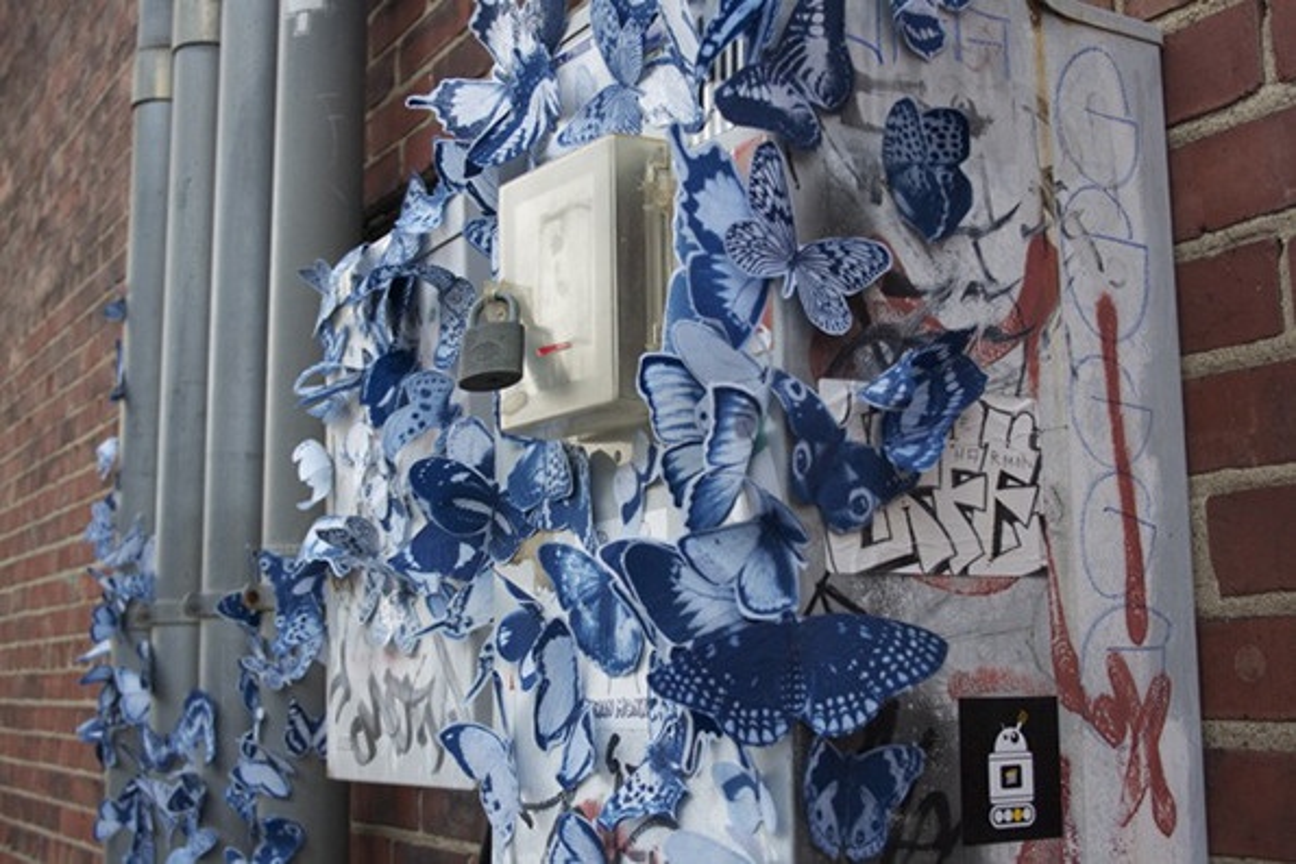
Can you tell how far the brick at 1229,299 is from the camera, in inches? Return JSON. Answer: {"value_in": 59.5}
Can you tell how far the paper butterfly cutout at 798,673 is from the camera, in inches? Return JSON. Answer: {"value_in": 52.8}
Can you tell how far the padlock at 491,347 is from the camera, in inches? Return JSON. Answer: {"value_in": 60.2}
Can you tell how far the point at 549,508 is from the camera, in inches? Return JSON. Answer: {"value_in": 61.8}
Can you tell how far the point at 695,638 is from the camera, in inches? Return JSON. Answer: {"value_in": 53.5}
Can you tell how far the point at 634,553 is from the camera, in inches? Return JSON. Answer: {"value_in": 53.7}
